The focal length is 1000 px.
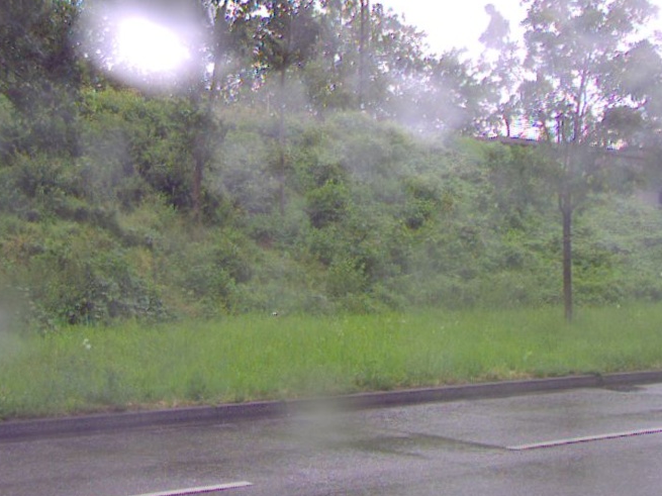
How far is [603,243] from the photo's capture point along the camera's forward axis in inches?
1217

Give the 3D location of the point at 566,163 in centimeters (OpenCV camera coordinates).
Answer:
(456, -163, 2147)

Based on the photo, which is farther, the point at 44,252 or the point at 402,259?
the point at 402,259

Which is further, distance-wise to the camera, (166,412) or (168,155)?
(168,155)

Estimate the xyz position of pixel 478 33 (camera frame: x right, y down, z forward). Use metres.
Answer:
(2.98, -4.33, 22.07)

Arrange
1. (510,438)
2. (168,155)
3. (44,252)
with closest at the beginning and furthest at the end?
(510,438), (44,252), (168,155)

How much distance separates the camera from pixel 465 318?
67.8 ft

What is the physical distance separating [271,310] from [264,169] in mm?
10062

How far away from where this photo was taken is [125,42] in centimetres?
5373

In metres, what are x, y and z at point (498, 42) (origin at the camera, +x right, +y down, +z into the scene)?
(3.43, -4.19, 22.43)

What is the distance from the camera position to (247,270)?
2118 centimetres

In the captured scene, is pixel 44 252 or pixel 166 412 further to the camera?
pixel 44 252

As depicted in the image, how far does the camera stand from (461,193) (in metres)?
31.6

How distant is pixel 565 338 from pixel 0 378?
10025mm

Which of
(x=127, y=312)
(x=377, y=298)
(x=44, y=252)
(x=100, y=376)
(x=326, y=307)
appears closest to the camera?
(x=100, y=376)

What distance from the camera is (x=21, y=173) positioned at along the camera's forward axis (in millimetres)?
21047

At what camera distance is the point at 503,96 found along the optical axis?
883 inches

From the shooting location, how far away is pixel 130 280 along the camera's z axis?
18.4m

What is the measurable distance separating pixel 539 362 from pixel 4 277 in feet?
28.1

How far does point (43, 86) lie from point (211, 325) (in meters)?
5.87

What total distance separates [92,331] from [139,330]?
3.47 ft

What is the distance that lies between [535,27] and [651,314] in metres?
7.26

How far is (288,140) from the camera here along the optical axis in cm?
3059
